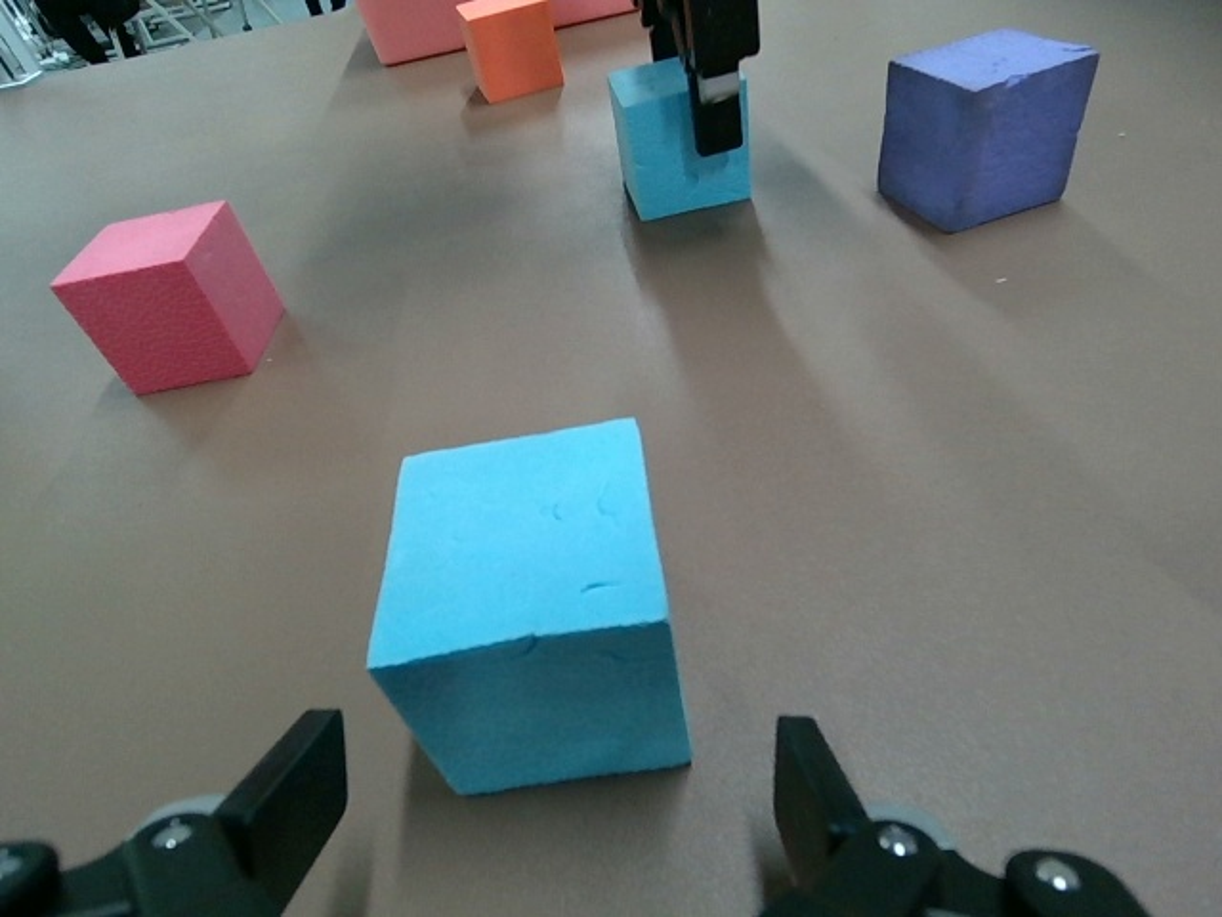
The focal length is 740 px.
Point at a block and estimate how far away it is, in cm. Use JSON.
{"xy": [526, 604], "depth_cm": 14.7}
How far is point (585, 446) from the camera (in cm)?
17.8
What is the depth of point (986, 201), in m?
0.327
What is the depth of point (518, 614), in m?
0.145
